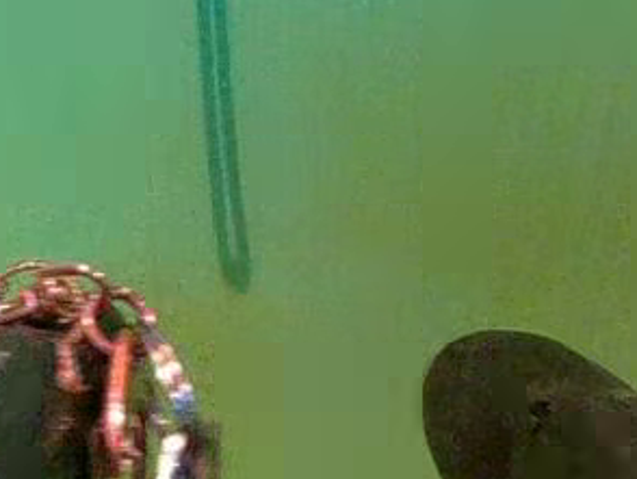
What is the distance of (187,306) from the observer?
12.7cm

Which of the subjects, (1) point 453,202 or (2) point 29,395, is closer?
(2) point 29,395

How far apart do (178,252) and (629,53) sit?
6.2 centimetres

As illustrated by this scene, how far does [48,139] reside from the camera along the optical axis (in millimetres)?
120

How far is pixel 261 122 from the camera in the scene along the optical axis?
115 millimetres

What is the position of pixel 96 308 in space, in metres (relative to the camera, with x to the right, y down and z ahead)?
(-0.029, 0.009, 0.111)

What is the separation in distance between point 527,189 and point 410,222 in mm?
15

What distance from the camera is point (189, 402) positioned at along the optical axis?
10.7cm

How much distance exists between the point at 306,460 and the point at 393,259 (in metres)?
0.037

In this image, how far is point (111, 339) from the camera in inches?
4.27

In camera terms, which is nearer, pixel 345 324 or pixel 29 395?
pixel 29 395

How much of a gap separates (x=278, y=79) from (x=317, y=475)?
62 millimetres

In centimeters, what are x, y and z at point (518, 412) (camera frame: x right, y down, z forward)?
(1.9, 1.7, 8.5)

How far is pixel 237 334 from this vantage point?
0.128 m

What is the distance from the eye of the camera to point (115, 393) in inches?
3.93

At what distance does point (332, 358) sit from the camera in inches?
5.03

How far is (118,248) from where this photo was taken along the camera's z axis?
125mm

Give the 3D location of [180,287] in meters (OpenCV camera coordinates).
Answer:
(-0.020, 0.007, 0.126)

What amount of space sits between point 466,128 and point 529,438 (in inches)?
1.73

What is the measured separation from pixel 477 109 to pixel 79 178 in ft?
0.178

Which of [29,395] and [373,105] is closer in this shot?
[29,395]
